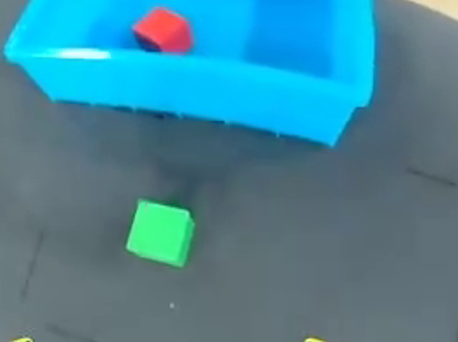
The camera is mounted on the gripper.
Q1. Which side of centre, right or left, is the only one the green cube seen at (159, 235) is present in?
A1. left

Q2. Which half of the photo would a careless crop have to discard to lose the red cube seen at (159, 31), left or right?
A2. left

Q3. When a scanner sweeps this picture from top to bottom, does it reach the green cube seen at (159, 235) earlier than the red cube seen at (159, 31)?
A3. no

